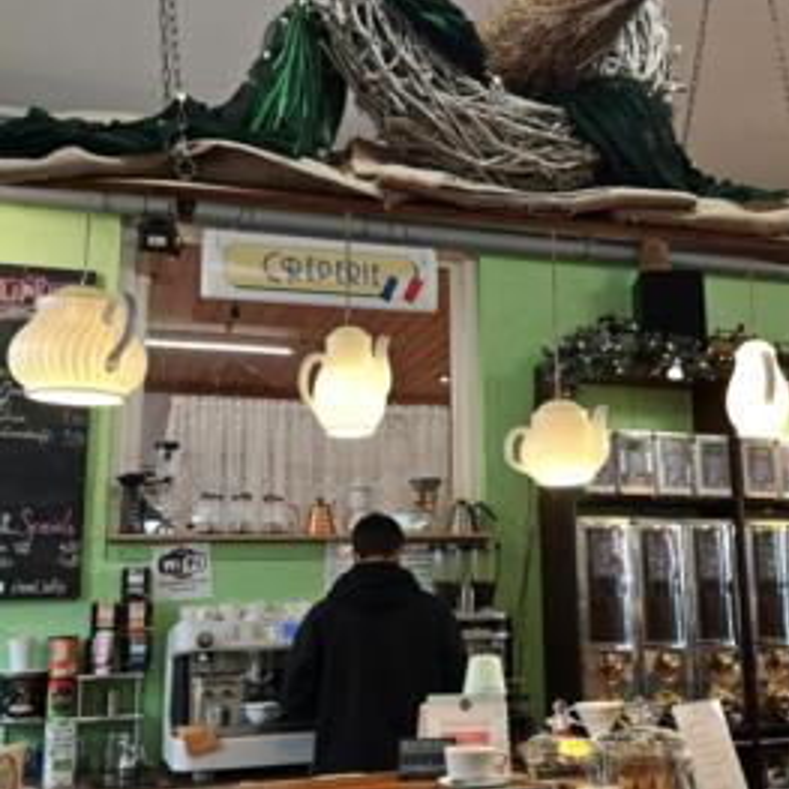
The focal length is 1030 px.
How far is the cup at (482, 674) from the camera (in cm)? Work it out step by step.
Edges: (484, 653), (484, 699)
True size ≈ 9.9 cm
Size in pixels = 699 - 653 = 46 px
Depth = focal length * true size / size in pixels = 1030 * 9.9 / 46 = 221.7 cm
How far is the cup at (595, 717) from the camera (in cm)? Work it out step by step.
Edges: (572, 710), (623, 710)
True size ≈ 11.7 cm
Size in pixels = 623 - 572 = 51 px
Depth = focal length * true size / size in pixels = 1030 * 11.7 / 51 = 236.3 cm
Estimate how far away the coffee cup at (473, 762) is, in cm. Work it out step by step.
Edges: (445, 765), (509, 764)
True size ≈ 13.2 cm
Size in pixels = sqrt((509 - 445)^2 + (765 - 764)^2) = 64 px
Depth = focal length * true size / size in pixels = 1030 * 13.2 / 64 = 212.4 cm
